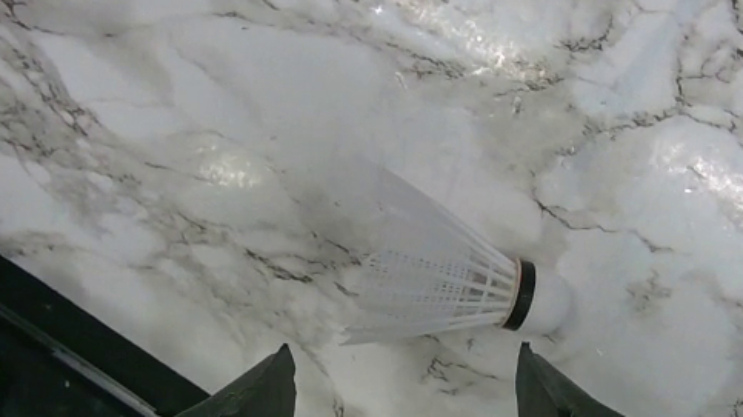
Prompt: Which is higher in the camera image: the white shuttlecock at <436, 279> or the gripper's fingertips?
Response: the white shuttlecock at <436, 279>

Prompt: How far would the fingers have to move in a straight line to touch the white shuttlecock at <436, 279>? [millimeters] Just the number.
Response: 94

